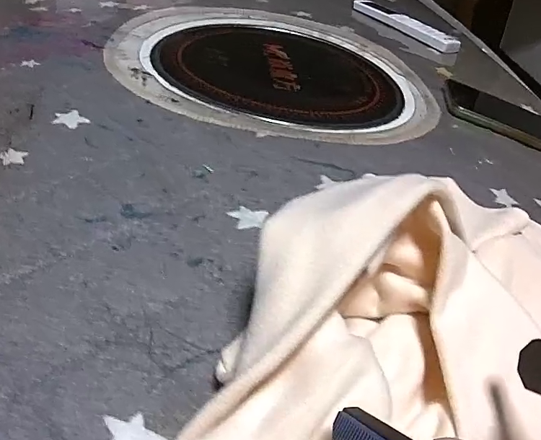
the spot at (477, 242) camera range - 10.7 in
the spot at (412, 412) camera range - 8.0 in
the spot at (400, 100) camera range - 19.0 in
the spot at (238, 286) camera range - 9.8 in
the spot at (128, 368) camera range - 7.9 in
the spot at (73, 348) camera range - 8.0 in
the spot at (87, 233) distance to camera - 10.2 in
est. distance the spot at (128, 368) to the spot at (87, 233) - 3.4 in
